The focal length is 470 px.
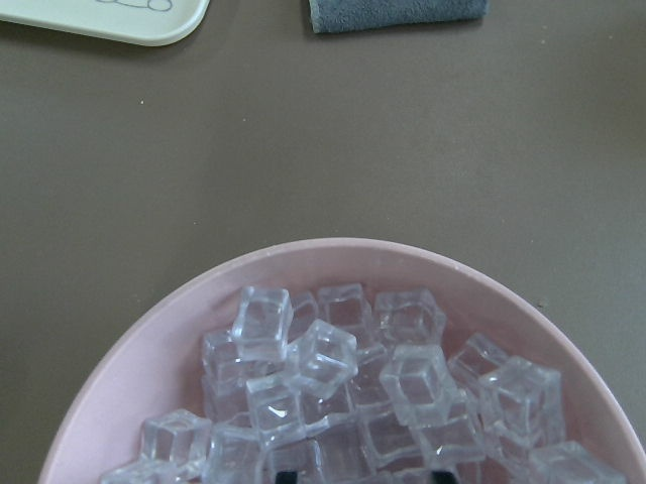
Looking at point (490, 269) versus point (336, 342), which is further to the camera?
point (490, 269)

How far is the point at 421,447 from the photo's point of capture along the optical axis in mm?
187

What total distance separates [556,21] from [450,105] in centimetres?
10.4

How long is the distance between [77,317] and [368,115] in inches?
8.54

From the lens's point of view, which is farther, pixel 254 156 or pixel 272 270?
pixel 254 156

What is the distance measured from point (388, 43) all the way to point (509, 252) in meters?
0.165

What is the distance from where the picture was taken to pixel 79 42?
0.333m

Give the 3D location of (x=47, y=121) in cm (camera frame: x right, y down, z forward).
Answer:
(-18.6, -8.0, 31.3)

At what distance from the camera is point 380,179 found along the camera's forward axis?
0.291 m

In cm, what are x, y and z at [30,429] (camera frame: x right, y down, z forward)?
(-15.9, 10.2, 25.2)

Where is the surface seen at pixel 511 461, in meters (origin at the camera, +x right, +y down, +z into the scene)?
(0.071, 0.085, 0.178)

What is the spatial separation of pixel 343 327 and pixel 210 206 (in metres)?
0.133

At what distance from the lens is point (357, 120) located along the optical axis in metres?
0.305

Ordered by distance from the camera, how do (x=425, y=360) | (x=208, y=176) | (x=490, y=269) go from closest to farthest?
(x=425, y=360) < (x=490, y=269) < (x=208, y=176)

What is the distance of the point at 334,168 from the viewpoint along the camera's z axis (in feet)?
0.967

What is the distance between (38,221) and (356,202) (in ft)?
0.651

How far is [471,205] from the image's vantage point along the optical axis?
0.284 m

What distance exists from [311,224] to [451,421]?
0.141 meters

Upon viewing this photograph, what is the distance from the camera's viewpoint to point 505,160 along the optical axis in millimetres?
292

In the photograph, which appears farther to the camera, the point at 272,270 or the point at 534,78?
the point at 534,78

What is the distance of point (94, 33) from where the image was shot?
326 mm

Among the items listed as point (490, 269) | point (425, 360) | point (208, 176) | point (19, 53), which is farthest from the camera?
point (19, 53)

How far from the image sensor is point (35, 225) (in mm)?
290
